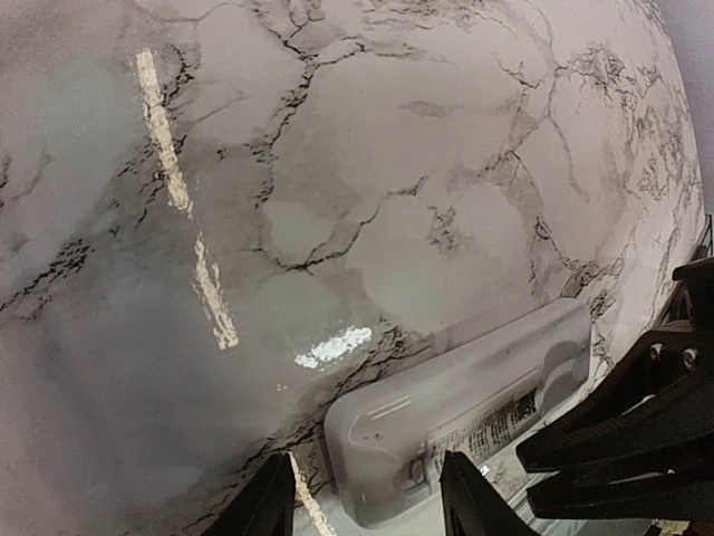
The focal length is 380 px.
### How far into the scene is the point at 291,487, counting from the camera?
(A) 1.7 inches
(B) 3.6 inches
B

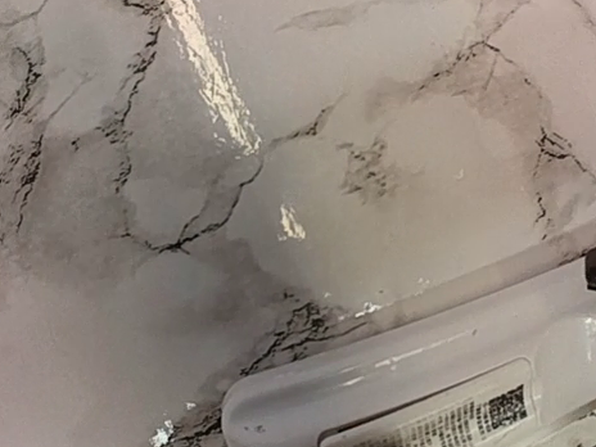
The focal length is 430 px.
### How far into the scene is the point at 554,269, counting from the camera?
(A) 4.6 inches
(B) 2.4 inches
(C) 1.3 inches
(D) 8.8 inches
A

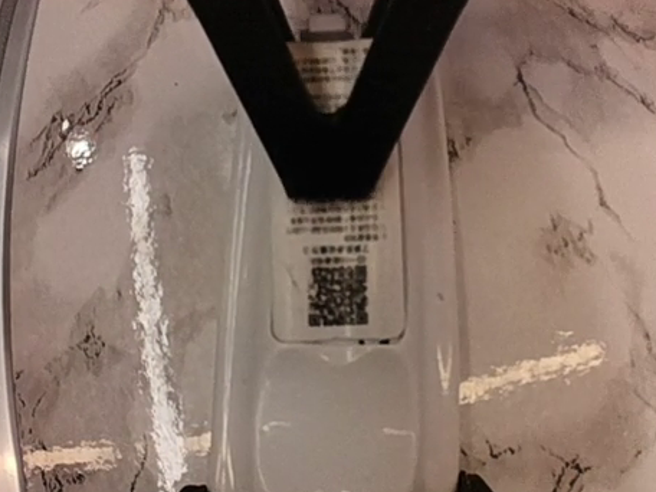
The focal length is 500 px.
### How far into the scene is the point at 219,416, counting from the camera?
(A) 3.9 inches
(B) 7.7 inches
A

